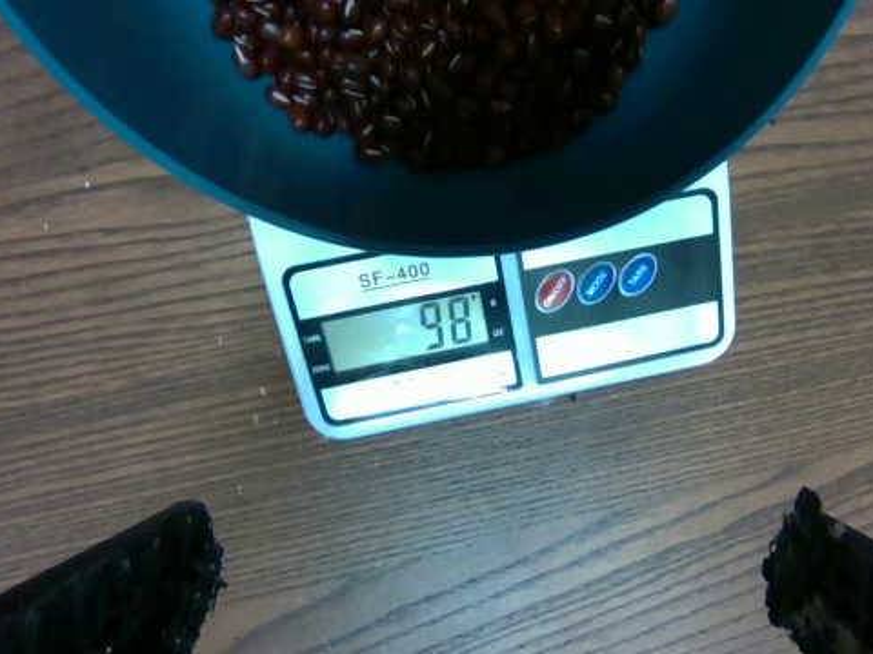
end effector tip to the white scale at x=624, y=336 distance - 121 mm
the display at x=408, y=331 depth along approach from the jaw tips - 103 mm
the display at x=408, y=331 side-to-side offset from the jaws - left: 32 mm
